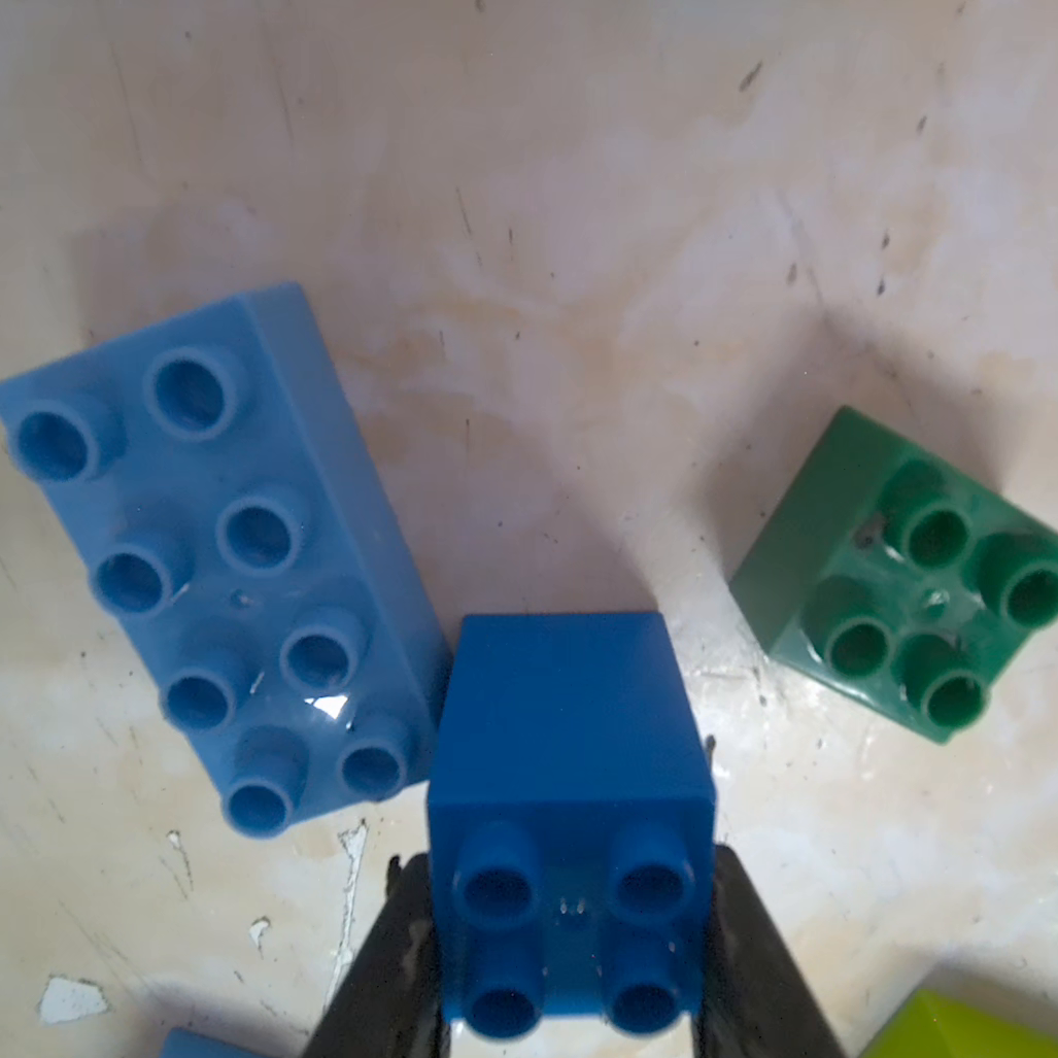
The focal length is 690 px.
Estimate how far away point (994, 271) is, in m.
0.09
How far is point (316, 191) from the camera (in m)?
0.08
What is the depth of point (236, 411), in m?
0.07
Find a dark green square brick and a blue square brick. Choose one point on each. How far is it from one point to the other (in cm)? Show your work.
Dark green square brick: at (912, 592), depth ~ 8.8 cm
Blue square brick: at (569, 724), depth ~ 8.4 cm
Gap across the image ~ 4.6 cm
Depth gap = 8.8 - 8.4 = 0.4 cm
Straight-line distance = sqrt(gap across the image**2 + depth gap**2) = sqrt(4.6**2 + 0.4**2) = 4.6 cm
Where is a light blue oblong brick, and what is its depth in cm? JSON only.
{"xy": [217, 562], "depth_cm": 7.8}
